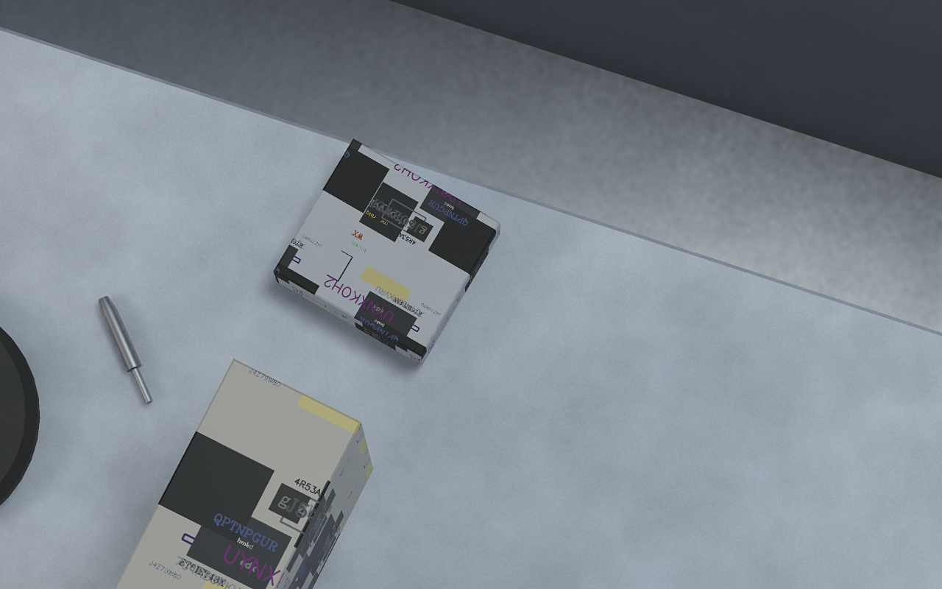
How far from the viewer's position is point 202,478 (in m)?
1.337

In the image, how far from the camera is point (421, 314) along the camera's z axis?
1489 mm

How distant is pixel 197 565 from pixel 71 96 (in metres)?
0.301

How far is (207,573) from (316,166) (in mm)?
269

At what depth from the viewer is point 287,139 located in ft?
5.032

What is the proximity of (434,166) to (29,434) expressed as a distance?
0.839m

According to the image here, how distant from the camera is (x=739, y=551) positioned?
1500 millimetres

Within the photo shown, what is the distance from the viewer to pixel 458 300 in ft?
4.954

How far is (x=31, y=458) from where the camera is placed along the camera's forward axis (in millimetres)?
1500

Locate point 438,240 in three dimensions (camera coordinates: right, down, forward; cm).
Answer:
(-1.5, -2.5, 149.5)

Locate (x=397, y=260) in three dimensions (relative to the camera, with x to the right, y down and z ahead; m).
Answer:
(-0.034, -0.016, 1.494)

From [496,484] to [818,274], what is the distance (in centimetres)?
82.0

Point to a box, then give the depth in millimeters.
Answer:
(387, 252), 1494 millimeters

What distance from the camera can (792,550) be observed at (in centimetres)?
150.1

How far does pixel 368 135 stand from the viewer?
90.62 inches
